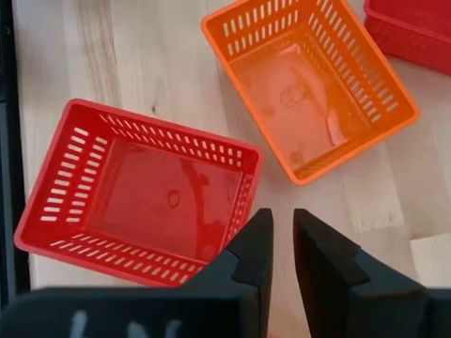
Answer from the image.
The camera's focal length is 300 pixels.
Prompt: What's the along-axis gap between the gripper tips and the orange basket at (x=329, y=102)? Answer in centimetres. A rough figure will do.
Response: 19 cm or so.

Prompt: up or down in the cam view to aim at the orange basket at (x=329, y=102)
Response: Up from the camera's view.

Prompt: Is the red basket at (x=137, y=211) further left than the gripper is?
Response: Yes

Prompt: What's the distance to the red basket at (x=137, y=211) from the camera position? Answer in centimetres. A rough figure will do.
Response: 26 cm or so.

